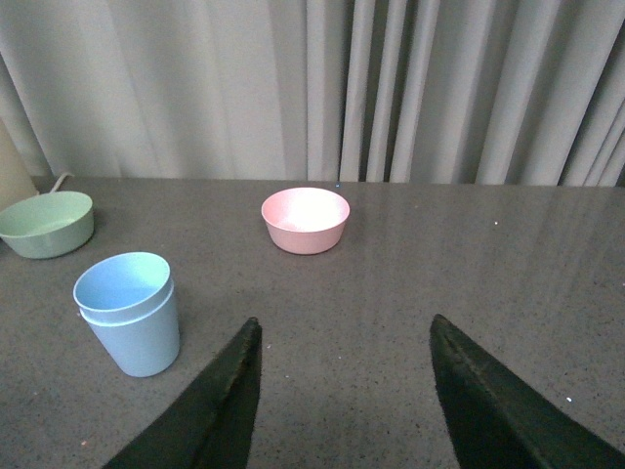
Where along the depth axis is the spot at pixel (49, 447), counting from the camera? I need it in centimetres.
About 30.4 centimetres from the camera.
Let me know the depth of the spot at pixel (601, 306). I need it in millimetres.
The camera is 439 millimetres from the spot at pixel (601, 306).
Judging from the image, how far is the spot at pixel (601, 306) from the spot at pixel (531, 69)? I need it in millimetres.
358 millimetres
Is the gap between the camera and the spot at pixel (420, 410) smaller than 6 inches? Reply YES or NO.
NO
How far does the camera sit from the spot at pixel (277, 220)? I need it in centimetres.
I'd estimate 57.7 centimetres.
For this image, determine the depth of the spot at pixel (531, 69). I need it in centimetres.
About 57.7 centimetres.
